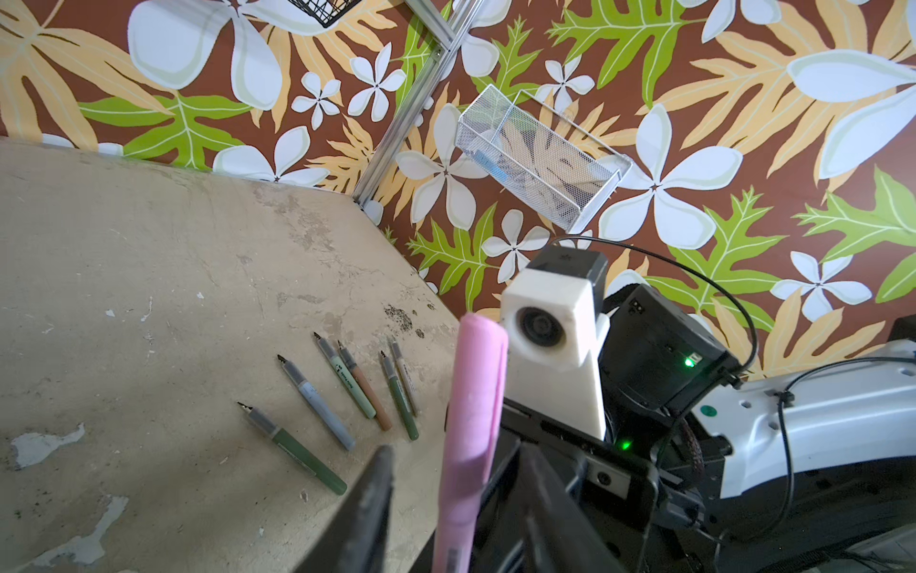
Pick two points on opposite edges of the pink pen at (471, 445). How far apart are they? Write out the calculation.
Real span ≈ 1.3 cm
Edges: (444, 442), (494, 448)
Span in the image = √((494 − 444)² + (448 − 442)²) = 50 px
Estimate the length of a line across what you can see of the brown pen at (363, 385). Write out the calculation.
Real span ≈ 12.1 cm
Edges: (338, 340), (388, 429)
Span in the image = √((388 − 338)² + (429 − 340)²) = 102 px
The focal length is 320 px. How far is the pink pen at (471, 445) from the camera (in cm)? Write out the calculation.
Depth = focal length × real span / span in the image = 320 × 1.3 / 50 = 8.3 cm
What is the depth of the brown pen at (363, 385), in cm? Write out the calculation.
Depth = focal length × real span / span in the image = 320 × 12.1 / 102 = 38.0 cm
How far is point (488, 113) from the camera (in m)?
0.608
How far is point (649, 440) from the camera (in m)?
0.204
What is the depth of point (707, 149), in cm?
51.6
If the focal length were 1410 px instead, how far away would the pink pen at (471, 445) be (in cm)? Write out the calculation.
Depth = focal length × real span / span in the image = 1410 × 1.3 / 50 = 36.7 cm
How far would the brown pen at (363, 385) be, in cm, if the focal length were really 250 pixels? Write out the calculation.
Depth = focal length × real span / span in the image = 250 × 12.1 / 102 = 29.7 cm
